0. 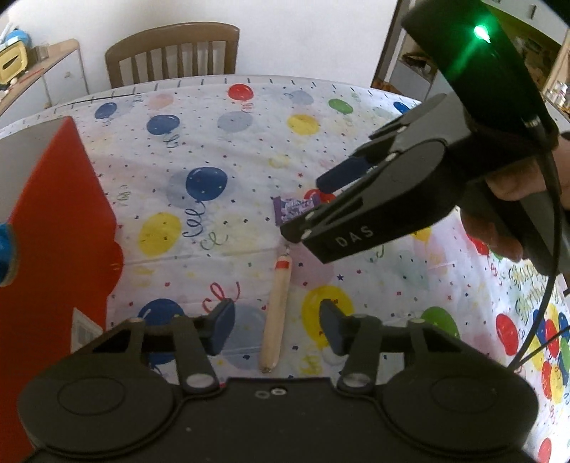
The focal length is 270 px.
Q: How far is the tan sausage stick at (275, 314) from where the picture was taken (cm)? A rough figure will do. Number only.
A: 16
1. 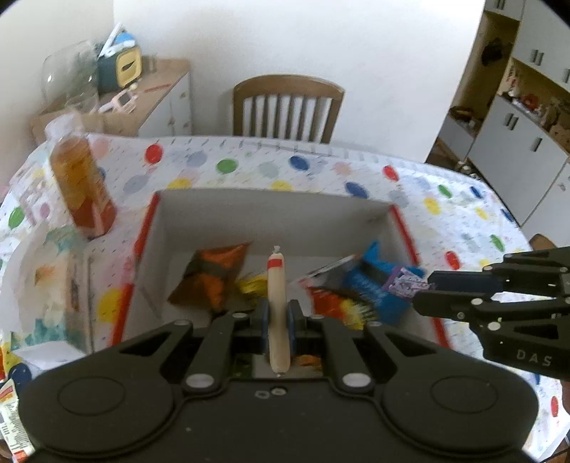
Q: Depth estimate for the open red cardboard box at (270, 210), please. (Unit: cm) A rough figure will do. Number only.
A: 29
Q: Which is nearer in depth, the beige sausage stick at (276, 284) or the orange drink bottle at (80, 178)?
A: beige sausage stick
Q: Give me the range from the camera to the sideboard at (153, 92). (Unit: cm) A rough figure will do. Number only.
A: 64
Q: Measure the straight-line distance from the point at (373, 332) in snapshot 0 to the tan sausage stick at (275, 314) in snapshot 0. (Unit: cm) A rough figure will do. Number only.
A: 9
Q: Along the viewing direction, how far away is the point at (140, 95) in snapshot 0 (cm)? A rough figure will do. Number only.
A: 31
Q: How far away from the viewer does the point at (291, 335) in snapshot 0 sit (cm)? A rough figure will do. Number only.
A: 16
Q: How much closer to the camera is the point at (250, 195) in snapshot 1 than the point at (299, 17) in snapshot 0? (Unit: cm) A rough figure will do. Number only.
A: 45
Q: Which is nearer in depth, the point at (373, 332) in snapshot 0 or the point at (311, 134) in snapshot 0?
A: point at (373, 332) in snapshot 0
